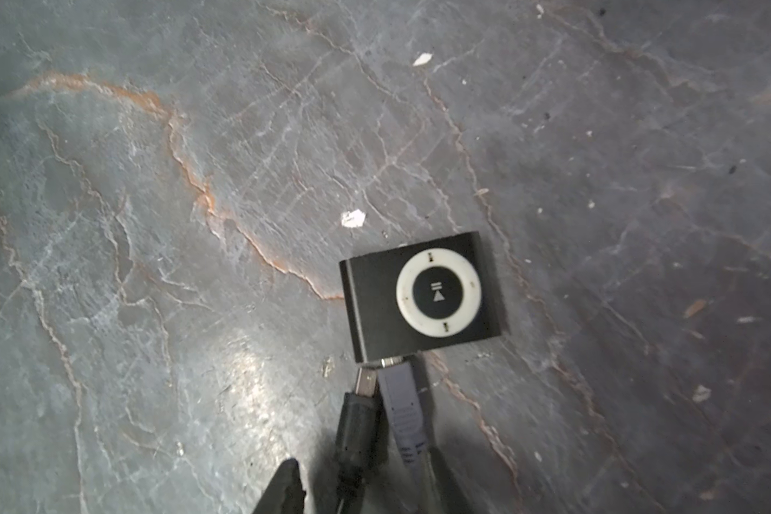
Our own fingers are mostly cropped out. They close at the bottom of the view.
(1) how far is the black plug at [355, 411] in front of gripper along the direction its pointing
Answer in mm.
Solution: 14mm
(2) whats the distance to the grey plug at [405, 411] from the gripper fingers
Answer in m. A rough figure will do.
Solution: 0.02m
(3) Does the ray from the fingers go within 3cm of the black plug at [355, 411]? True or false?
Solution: true
